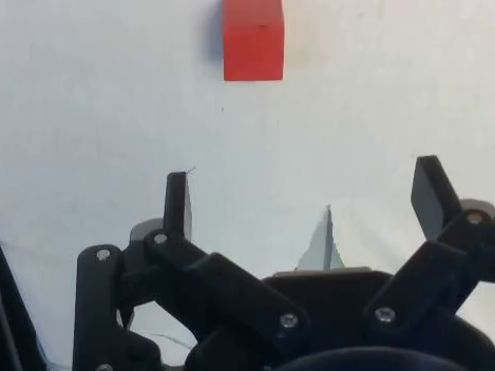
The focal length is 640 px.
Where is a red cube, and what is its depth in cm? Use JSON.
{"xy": [253, 39], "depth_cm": 50.3}
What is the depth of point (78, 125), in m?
0.627
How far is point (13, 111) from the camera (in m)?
0.617
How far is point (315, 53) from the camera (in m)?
0.566
